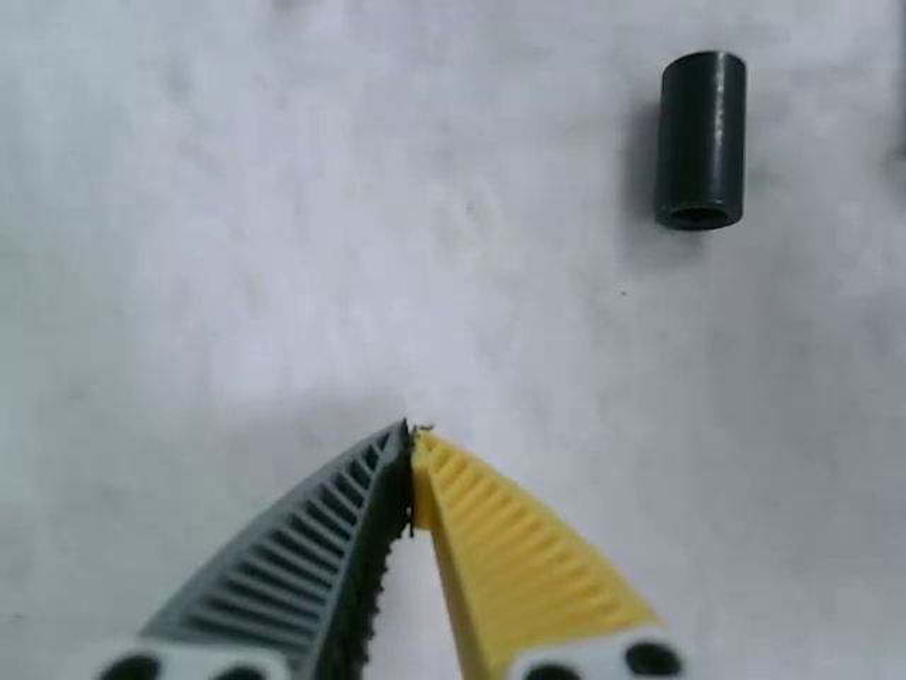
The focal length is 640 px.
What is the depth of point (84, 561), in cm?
14.1
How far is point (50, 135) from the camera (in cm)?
15.5
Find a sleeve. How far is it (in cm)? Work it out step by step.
Location: (701, 140)
Opposite edges: (698, 230), (702, 52)
Span in pixels = √((702 − 698)² + (230 − 52)²) = 178 px
Real span ≈ 3.7 cm
Depth = focal length × real span ÷ span in pixels = 640 × 3.7 ÷ 178 = 13.3 cm
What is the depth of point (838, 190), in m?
0.144
